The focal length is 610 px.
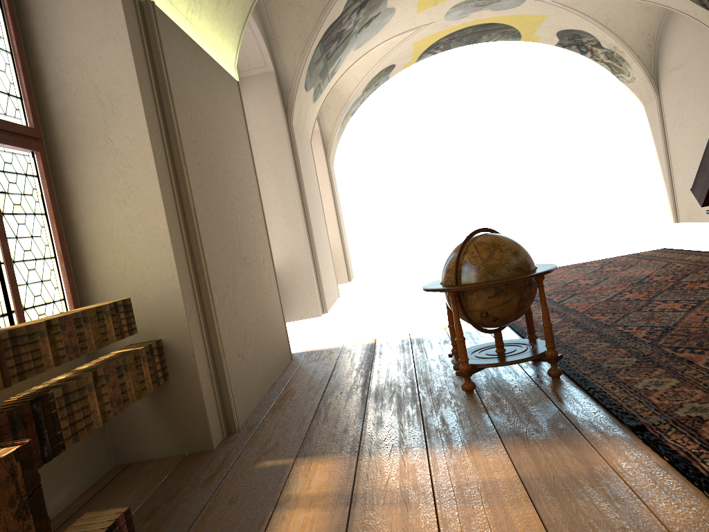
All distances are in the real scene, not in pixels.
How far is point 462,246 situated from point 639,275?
618 centimetres

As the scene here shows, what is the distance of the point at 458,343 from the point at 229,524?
2.64 metres

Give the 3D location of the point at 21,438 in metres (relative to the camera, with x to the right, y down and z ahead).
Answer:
(-1.76, 0.84, 3.24)

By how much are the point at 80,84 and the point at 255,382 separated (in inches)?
133

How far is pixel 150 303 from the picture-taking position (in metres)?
5.24

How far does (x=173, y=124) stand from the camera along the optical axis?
5.52 m

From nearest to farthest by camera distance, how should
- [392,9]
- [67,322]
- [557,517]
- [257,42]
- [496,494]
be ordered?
1. [557,517]
2. [496,494]
3. [67,322]
4. [257,42]
5. [392,9]

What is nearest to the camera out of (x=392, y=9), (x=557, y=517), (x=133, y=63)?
(x=557, y=517)

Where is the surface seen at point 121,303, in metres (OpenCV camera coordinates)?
(-1.76, 0.19, 4.63)

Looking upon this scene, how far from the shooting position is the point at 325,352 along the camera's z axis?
8.91m

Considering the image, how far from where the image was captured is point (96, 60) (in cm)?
509

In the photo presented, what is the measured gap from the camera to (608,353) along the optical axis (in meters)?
5.93

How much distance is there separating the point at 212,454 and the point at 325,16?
984 centimetres

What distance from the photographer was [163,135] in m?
5.40

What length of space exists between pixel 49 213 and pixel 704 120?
18.4 meters

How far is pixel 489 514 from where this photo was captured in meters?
3.31

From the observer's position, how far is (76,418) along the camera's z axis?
3.79 metres

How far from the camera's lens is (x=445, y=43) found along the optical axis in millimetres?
21112

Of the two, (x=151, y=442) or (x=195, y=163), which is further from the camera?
(x=195, y=163)

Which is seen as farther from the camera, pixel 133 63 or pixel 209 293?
pixel 209 293

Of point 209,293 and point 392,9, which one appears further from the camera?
point 392,9

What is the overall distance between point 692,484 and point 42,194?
498cm

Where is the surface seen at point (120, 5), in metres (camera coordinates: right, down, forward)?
(-1.93, -2.24, 5.04)
